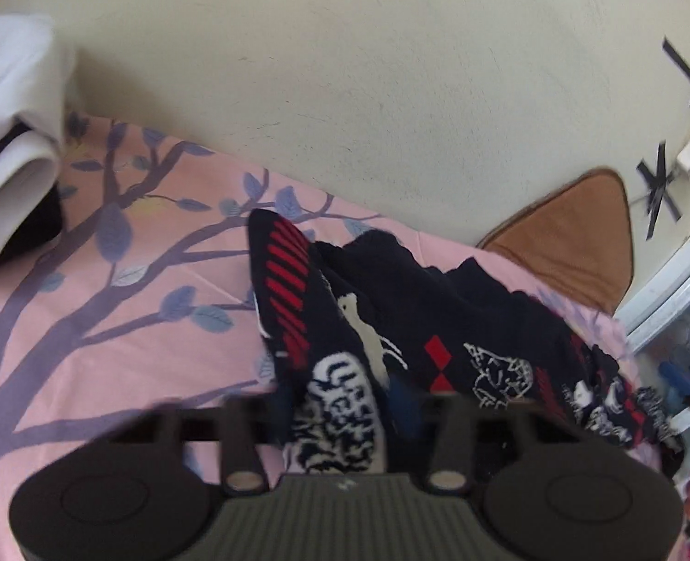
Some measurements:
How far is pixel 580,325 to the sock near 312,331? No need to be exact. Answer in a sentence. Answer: The real-world distance between pixel 580,325 and the sock near 312,331 is approximately 18 in.
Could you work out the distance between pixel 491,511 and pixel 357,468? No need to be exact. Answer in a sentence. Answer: The Euclidean distance from pixel 491,511 to pixel 357,468 measures 3 in.
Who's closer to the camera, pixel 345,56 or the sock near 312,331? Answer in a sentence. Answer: Of the sock near 312,331 and pixel 345,56, the one nearer the lens is the sock near 312,331.
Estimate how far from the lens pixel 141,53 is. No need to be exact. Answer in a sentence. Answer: The estimated depth of pixel 141,53 from the camera is 8 in.
